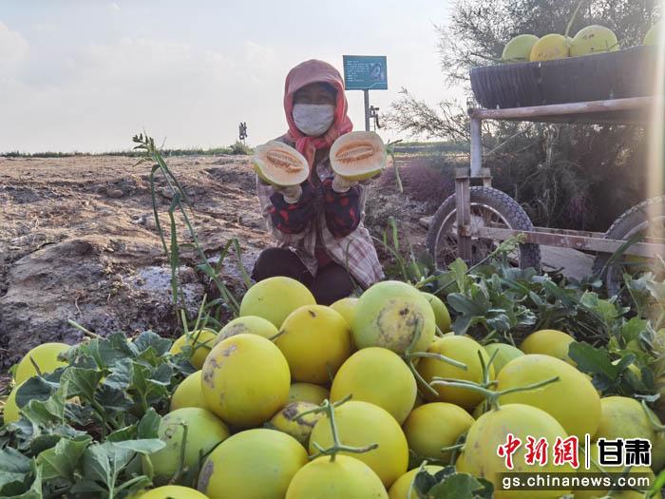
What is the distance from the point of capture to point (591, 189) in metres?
6.53

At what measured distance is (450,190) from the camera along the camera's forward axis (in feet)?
22.4

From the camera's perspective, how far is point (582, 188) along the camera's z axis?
6195 millimetres

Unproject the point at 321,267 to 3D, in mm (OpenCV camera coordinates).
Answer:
(-61, 101, 3379)

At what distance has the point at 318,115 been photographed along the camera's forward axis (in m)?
3.16

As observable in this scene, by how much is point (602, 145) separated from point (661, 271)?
437 cm

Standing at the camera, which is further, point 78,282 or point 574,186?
point 574,186

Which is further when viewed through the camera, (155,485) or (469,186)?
(469,186)

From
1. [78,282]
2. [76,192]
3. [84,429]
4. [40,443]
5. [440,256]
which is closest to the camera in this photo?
[40,443]

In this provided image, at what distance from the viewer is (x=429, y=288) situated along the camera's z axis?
2.00 m

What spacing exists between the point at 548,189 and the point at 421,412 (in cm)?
541

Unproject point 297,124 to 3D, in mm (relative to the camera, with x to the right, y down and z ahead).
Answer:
(-184, -661, 3207)

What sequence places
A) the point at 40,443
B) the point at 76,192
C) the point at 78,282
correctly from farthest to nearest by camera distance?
1. the point at 76,192
2. the point at 78,282
3. the point at 40,443

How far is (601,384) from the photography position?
1391 millimetres

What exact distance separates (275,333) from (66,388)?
0.48m

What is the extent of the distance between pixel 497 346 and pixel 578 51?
317cm

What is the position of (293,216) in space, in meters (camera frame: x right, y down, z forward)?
(-0.20, -0.17, 3.00)

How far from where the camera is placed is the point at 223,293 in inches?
70.9

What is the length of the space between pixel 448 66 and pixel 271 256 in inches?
208

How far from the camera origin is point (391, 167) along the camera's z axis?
8.15 metres

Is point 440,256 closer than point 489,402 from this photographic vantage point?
No

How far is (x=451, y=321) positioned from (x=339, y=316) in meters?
0.51

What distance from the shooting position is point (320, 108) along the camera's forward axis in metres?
3.15
